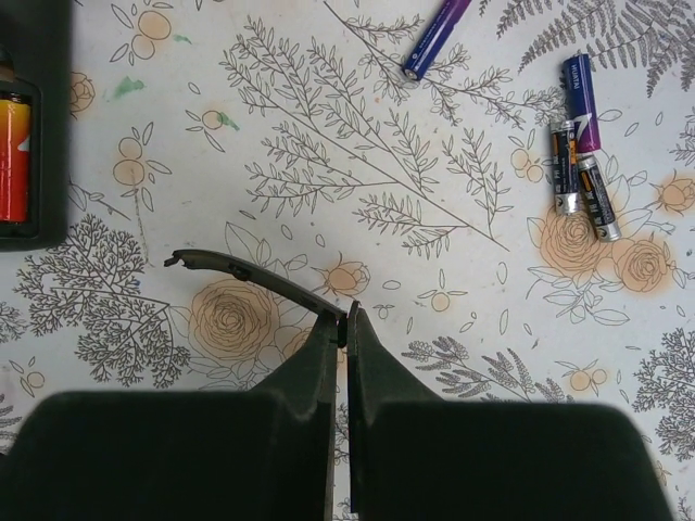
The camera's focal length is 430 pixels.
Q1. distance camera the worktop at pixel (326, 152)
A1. 18.9 cm.

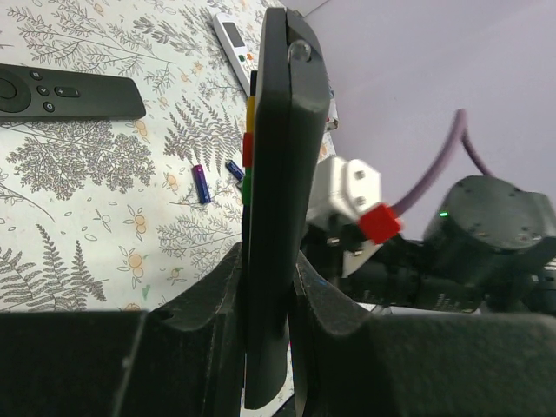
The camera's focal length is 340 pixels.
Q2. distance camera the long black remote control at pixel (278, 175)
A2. 6.3 cm.

